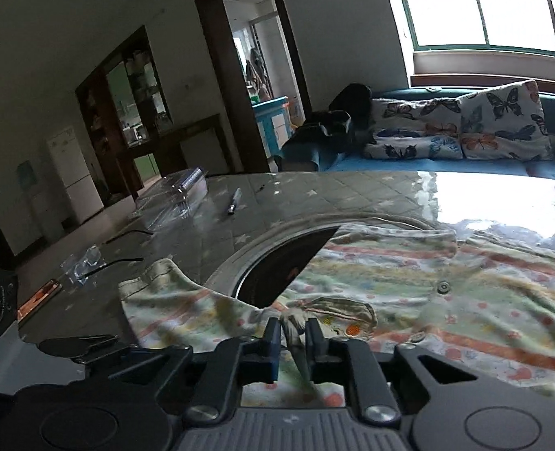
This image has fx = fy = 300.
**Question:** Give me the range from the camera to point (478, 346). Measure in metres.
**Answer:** 0.187 m

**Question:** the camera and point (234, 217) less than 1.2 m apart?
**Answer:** yep

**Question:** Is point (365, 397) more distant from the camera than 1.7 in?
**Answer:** yep

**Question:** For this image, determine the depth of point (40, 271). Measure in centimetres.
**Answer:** 289.5 cm

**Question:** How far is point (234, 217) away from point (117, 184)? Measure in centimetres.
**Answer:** 447.4 cm

